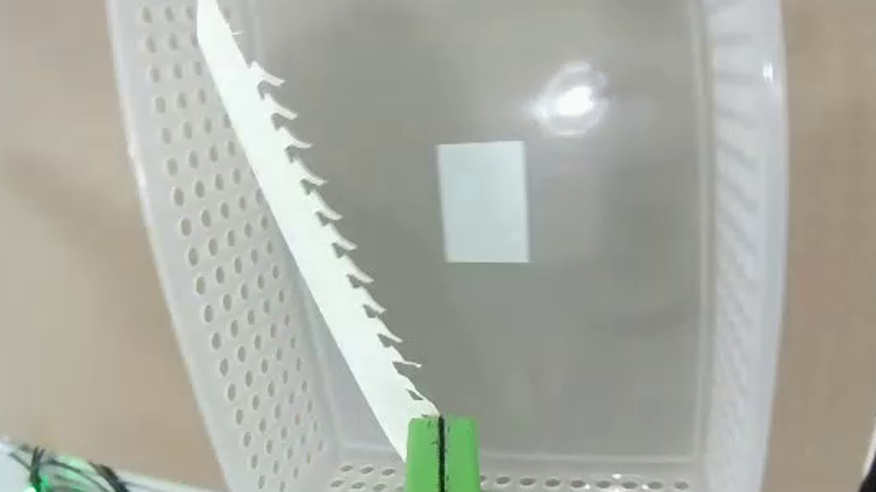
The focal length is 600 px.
Looking at the picture, what's the actual width of the tiny white label, in millimetres? Answer: 35 millimeters
Along whichever side is longest, how long is the tiny white label, in millimetres? Answer: 49 millimeters
distance from camera to the white perforated basket, in millimetres? Answer: 218 millimeters
Distance of the tiny white label at 481,173 relative to the white perforated basket at 419,15, in millimetres? Answer: 68 millimeters
Depth to the tiny white label, please. (in millimetres) Answer: 235 millimeters
